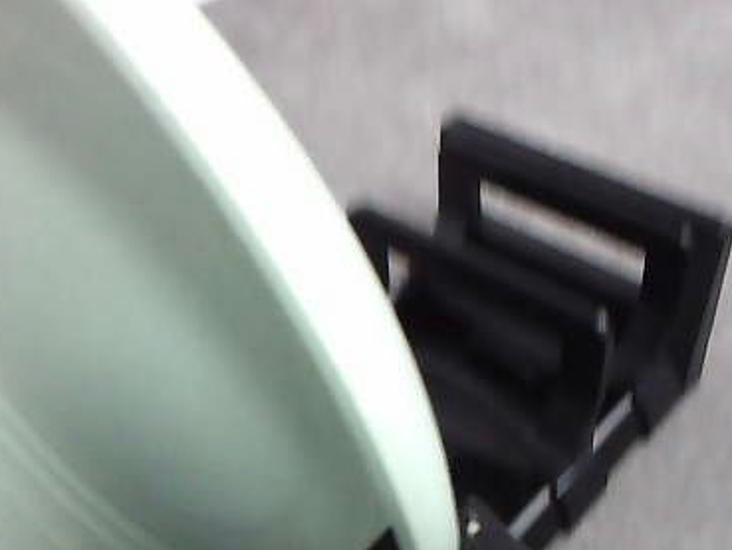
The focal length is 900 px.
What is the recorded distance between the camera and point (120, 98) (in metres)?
0.12

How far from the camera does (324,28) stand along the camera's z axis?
1.926 ft

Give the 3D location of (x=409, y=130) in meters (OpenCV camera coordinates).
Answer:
(0.024, -0.077, 0.491)

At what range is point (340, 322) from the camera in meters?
0.09

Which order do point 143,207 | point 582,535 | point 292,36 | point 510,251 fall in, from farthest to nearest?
point 292,36, point 510,251, point 582,535, point 143,207

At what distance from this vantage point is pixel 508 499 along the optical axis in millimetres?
288

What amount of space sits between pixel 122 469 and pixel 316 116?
0.36 metres

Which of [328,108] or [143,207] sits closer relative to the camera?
[143,207]

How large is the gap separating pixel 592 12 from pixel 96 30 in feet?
1.78

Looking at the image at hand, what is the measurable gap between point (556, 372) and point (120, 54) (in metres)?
0.24

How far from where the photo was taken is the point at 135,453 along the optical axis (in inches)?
6.44

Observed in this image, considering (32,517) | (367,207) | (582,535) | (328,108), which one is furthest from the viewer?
(328,108)

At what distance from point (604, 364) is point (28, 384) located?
165 mm

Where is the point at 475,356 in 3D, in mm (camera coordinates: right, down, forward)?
(41, 31, 336)

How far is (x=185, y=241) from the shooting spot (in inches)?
4.99

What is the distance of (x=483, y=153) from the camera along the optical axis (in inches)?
13.39

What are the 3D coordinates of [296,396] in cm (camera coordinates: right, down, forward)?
(-1.0, 1.7, 12.9)

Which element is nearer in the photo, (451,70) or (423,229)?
(423,229)

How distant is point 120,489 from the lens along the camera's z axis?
6.84 inches

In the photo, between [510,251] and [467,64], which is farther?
[467,64]

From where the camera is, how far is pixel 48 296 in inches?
6.10

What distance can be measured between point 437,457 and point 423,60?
47.0 cm
